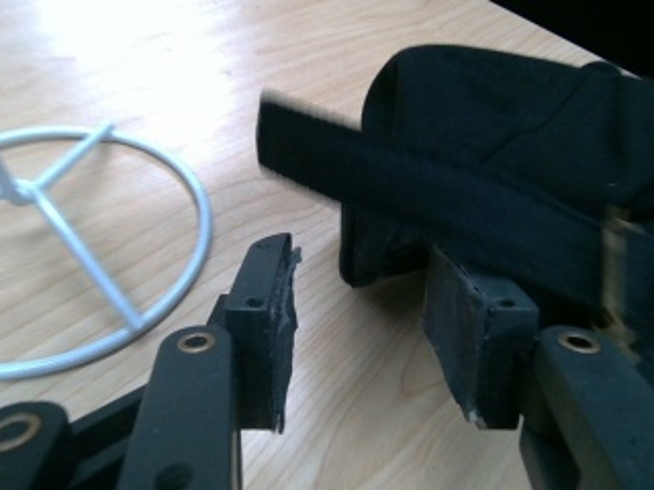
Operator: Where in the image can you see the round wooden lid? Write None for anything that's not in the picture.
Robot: None
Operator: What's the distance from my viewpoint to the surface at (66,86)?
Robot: Approx. 255 millimetres
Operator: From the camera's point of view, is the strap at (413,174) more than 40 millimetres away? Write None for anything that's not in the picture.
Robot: Yes
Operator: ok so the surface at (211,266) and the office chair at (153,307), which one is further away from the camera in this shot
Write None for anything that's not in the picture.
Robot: None
